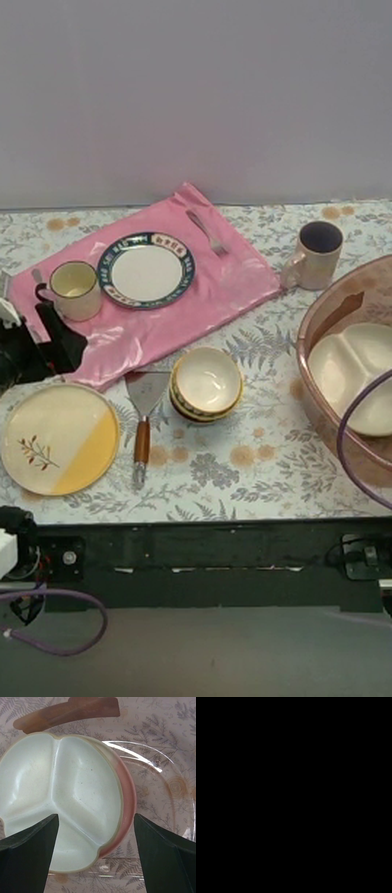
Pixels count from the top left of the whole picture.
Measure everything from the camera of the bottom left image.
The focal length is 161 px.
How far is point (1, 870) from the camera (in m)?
0.062
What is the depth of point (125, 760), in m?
0.280
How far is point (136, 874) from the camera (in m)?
0.303
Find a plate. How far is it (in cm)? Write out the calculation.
Pixel: (56, 799)
Endpoints: (7, 750), (119, 843)
Span in pixels = sqrt((119 - 7)^2 + (843 - 750)^2) = 146 px
Real span: about 22.2 cm
Distance from the camera = focal length * real span / span in pixels = 161 * 22.2 / 146 = 24.5 cm
